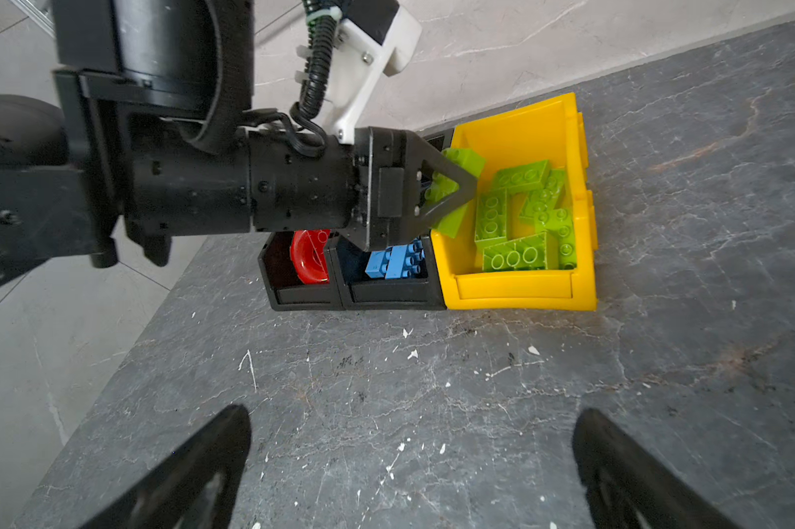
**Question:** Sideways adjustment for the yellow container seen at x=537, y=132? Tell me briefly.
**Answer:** Roughly 130 mm right for the yellow container.

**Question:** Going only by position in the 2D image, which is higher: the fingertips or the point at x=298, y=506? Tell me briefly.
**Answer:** The fingertips are higher in the 2D image.

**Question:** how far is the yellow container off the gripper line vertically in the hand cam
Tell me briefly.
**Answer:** Around 22 mm up, I think.

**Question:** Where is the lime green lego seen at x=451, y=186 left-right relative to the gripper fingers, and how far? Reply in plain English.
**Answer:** Roughly 32 mm right for the lime green lego seen at x=451, y=186.

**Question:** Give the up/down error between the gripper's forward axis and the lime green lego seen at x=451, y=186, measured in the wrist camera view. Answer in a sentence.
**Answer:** You need 4 mm up.

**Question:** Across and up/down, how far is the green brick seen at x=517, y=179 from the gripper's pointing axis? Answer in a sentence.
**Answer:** The in-plane displacement from the gripper axis to the green brick seen at x=517, y=179 amounts to 116 mm right and 25 mm down.

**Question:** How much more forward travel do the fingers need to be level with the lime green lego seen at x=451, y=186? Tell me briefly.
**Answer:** Around 176 mm to go.

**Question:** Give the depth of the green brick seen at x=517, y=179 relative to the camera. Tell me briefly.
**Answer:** Maybe 356 mm.

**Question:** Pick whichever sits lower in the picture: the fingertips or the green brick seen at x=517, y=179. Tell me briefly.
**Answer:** In the picture, the fingertips appear lower than the green brick seen at x=517, y=179.

